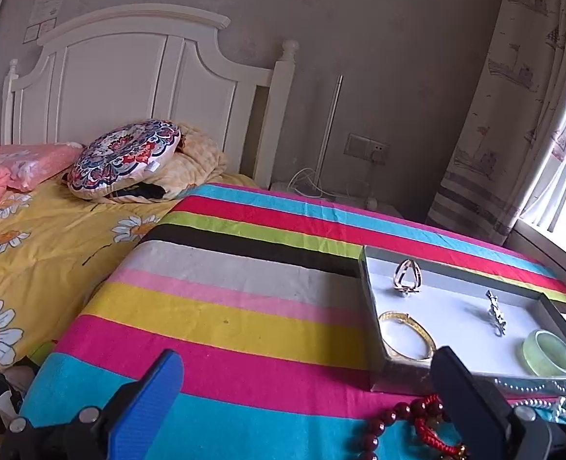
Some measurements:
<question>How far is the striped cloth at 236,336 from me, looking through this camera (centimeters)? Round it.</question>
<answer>21</answer>
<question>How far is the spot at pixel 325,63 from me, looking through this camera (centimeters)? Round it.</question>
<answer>101</answer>
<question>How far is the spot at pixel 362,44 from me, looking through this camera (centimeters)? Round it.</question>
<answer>97</answer>
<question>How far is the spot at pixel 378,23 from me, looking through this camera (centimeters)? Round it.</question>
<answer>92</answer>
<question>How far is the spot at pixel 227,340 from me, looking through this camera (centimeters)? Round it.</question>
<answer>20</answer>
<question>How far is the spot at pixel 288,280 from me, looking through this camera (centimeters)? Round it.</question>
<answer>29</answer>
